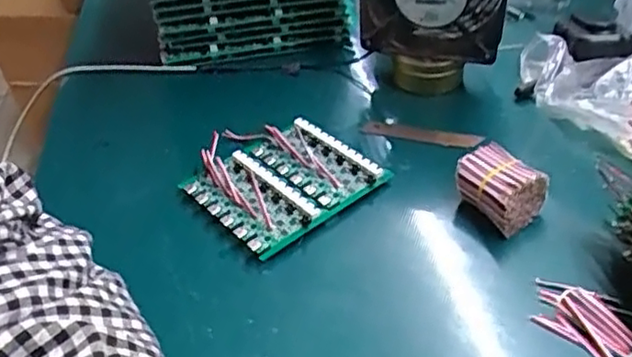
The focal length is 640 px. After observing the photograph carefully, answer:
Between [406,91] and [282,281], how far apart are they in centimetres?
24.3

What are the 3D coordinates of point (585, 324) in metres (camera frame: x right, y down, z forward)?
(0.156, 0.084, 0.370)

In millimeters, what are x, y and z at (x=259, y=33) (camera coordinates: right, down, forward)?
(-56, -143, 633)

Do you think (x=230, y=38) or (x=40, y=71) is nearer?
(x=230, y=38)

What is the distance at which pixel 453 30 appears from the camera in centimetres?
55.0

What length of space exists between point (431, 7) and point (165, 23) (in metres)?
0.25

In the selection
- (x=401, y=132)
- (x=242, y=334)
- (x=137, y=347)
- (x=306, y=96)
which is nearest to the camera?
(x=137, y=347)

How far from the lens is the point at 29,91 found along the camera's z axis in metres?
1.50

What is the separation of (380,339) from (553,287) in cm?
11.1

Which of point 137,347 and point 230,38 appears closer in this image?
point 137,347

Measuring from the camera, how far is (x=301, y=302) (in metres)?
0.41

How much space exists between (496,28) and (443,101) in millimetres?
77

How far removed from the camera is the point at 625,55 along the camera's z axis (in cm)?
51.5

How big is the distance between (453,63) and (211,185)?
0.23m

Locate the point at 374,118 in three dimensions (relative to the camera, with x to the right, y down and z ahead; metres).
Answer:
(0.051, -0.053, 0.564)

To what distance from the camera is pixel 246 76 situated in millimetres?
623

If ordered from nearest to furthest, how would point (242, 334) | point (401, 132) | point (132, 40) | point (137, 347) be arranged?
1. point (137, 347)
2. point (242, 334)
3. point (401, 132)
4. point (132, 40)

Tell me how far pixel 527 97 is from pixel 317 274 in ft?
0.80

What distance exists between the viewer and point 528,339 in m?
0.37

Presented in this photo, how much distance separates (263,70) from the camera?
627 mm

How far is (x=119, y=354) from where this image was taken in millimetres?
314

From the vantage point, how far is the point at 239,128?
0.54 m

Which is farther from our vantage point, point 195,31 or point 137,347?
point 195,31
